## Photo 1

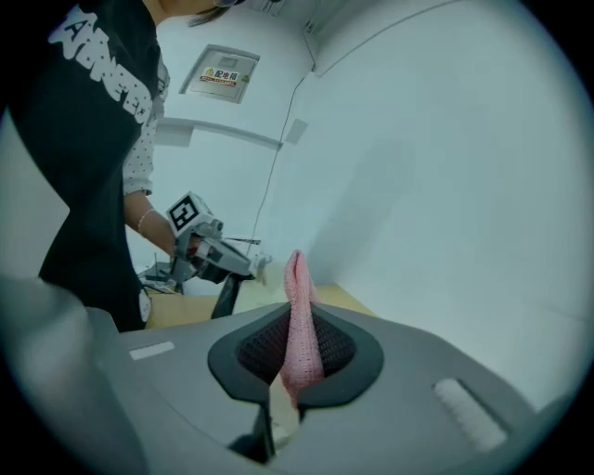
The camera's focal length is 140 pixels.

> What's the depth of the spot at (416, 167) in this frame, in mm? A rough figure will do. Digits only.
313
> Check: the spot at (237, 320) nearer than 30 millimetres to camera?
no
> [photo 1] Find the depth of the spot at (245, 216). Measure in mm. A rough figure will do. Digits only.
1080
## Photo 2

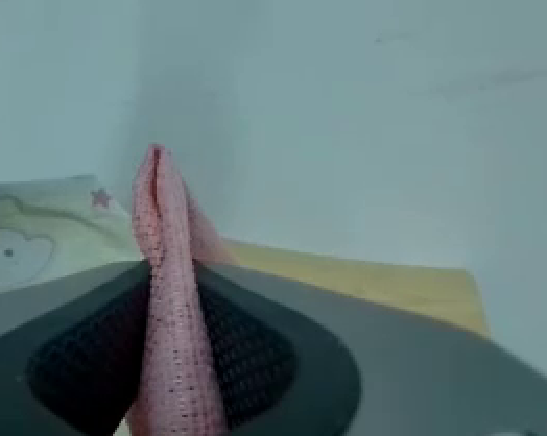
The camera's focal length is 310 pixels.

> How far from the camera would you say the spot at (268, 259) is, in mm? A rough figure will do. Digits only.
495
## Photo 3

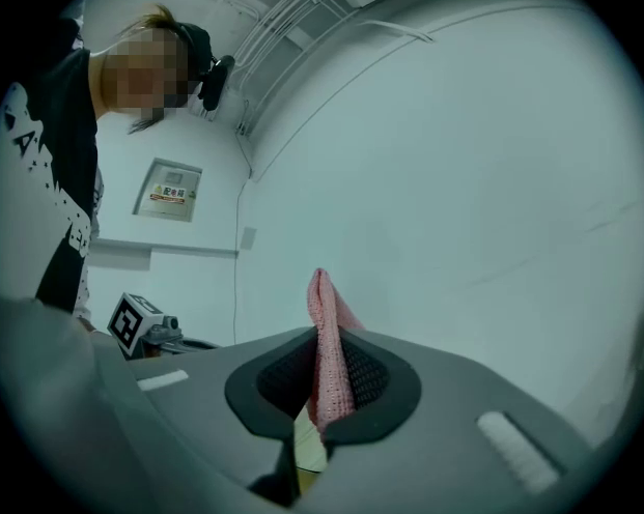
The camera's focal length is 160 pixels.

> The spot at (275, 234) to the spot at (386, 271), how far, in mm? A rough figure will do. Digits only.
742
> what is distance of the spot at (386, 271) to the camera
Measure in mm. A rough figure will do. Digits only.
480
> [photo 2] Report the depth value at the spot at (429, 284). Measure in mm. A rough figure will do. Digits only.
426
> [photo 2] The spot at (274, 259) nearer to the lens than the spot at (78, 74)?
yes
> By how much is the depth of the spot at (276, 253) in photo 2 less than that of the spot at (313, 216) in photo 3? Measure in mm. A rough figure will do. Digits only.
239
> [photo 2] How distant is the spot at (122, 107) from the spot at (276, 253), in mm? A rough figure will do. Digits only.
409
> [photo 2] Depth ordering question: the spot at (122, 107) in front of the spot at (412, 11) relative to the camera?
no
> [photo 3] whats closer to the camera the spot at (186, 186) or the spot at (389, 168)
spot at (389, 168)
